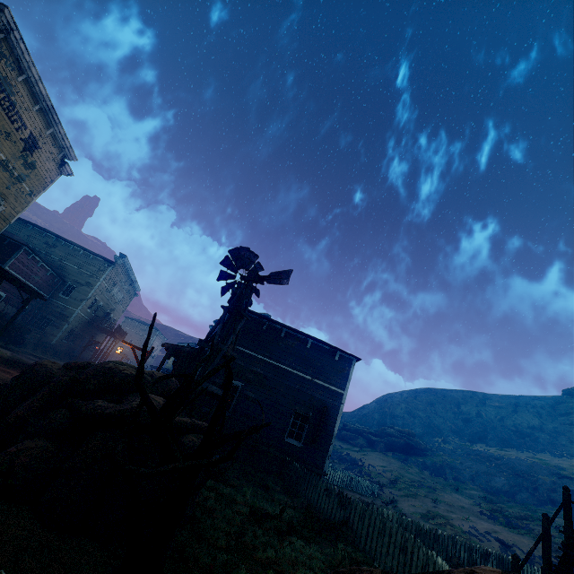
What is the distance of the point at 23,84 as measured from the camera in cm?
1477

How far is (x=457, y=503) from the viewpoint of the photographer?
1143 inches

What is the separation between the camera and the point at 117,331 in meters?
35.2

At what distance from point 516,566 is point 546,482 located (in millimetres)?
43349

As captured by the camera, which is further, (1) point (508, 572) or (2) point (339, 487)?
(2) point (339, 487)

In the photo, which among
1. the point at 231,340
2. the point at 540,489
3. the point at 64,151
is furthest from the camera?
the point at 540,489

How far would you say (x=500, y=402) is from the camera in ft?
205

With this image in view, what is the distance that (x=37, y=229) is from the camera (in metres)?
31.4

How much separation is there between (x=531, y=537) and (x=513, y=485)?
62.2 feet

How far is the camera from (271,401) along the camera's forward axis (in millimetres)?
15242

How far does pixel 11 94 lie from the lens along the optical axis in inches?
568

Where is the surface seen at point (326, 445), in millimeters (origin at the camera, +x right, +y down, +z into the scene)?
(2018, 8187, 14844)

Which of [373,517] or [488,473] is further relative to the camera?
[488,473]

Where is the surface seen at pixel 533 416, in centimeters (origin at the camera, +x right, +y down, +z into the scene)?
(4833, 2544, 5634)

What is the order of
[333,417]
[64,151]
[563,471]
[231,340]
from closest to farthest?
1. [231,340]
2. [333,417]
3. [64,151]
4. [563,471]

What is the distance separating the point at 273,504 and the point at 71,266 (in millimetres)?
33813

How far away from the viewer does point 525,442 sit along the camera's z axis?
51.6m

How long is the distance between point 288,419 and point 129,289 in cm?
3571

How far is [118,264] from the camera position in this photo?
33969 millimetres

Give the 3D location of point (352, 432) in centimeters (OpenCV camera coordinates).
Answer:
(1172, 2591, 5103)

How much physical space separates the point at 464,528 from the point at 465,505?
29.8ft

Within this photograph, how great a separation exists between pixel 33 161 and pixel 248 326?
16.6 meters

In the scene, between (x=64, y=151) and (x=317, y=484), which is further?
(x=64, y=151)
